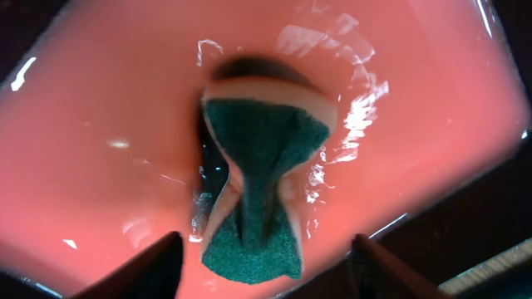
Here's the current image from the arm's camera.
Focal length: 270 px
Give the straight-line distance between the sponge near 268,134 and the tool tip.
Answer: 0.039 metres.
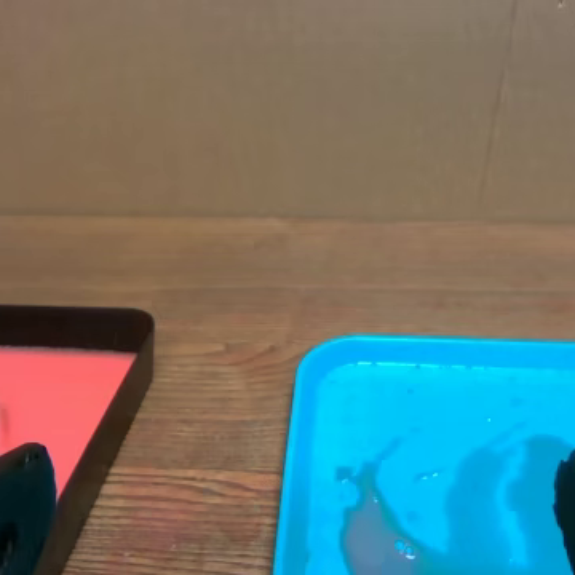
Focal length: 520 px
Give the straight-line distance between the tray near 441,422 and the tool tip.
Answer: 0.251 metres.
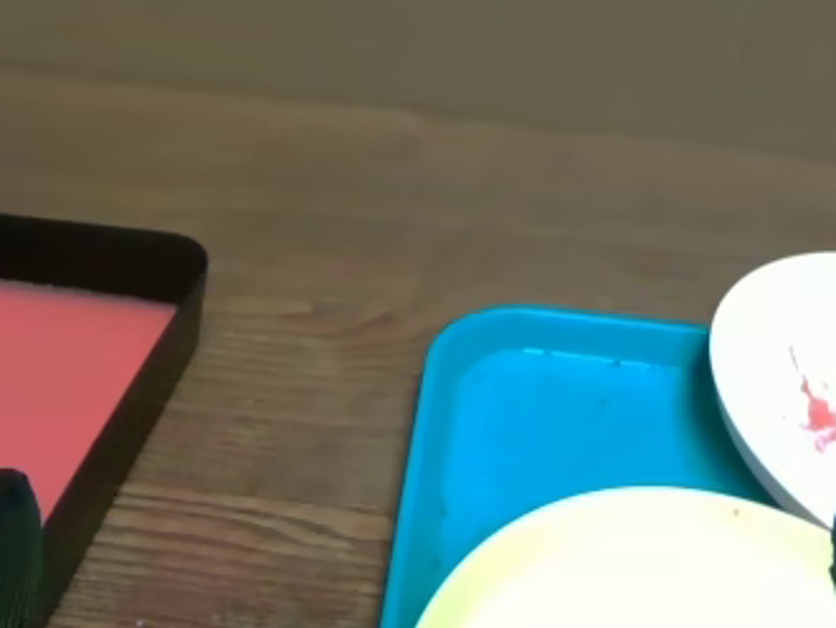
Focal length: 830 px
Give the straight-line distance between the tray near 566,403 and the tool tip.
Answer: 0.264 metres.
